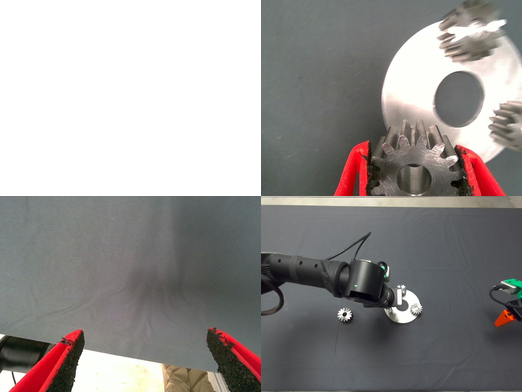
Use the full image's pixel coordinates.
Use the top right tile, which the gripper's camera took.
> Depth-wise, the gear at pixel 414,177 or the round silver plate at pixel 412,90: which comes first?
The gear
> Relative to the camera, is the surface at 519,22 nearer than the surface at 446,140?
No
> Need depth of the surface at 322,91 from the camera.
15.8 cm
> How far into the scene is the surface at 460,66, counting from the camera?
16.7 cm
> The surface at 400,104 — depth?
16.3 cm
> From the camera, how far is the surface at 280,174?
16.1 cm
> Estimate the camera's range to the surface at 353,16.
15.5 cm
